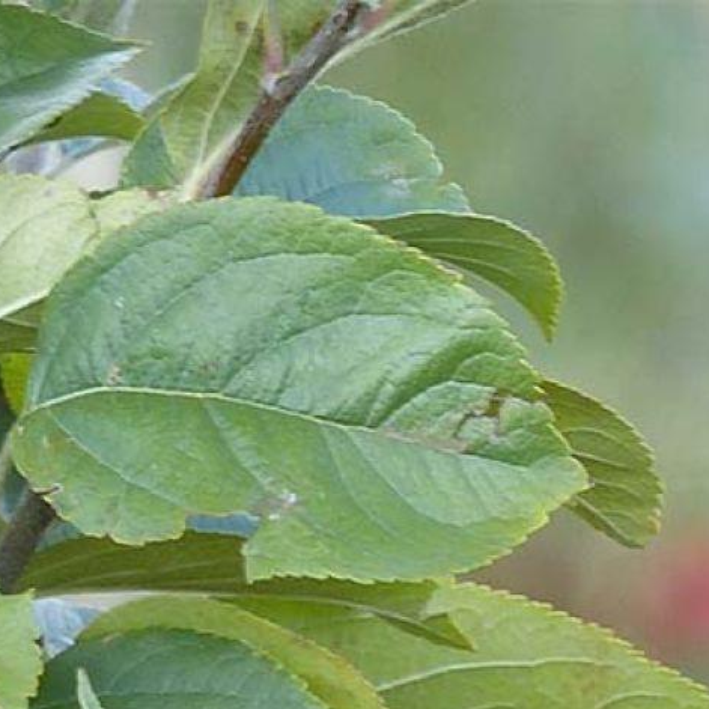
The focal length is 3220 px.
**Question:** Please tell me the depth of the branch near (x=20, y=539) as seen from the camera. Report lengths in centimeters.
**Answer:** It's roughly 48.6 cm from the lens.

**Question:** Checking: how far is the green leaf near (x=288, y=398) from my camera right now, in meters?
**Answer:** Its depth is about 0.454 m.

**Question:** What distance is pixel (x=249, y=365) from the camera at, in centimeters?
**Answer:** Depth: 45.5 cm.

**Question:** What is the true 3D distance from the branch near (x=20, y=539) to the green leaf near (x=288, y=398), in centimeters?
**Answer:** Looks like 5.5 cm.

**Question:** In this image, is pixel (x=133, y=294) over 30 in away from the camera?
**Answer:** no

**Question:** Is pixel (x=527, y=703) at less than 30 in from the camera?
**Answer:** yes

